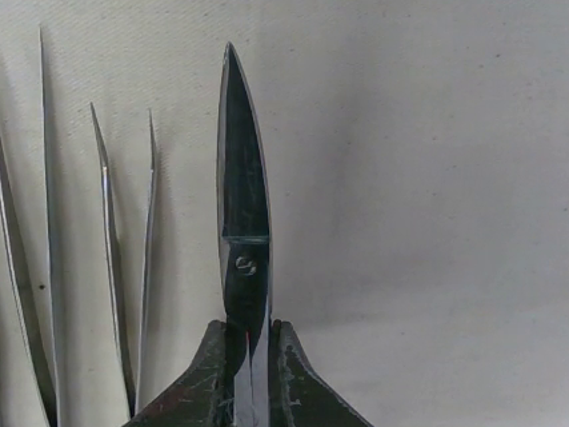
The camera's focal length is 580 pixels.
camera proximity the spot at pixel (217, 19) vs the spot at pixel (460, 206): The spot at pixel (217, 19).
the spot at pixel (209, 55) depth value: 12cm.
lens-to-spot at pixel (557, 199) distance: 15cm.
the spot at pixel (135, 186) depth (from camera): 14cm.
Euclidean the spot at pixel (135, 186)–the spot at pixel (557, 199): 11cm.
distance from camera to the spot at pixel (341, 64): 13cm.
the spot at pixel (185, 187) z-depth: 14cm.
measured distance the spot at pixel (460, 206) to the spot at pixel (185, 187): 7cm.
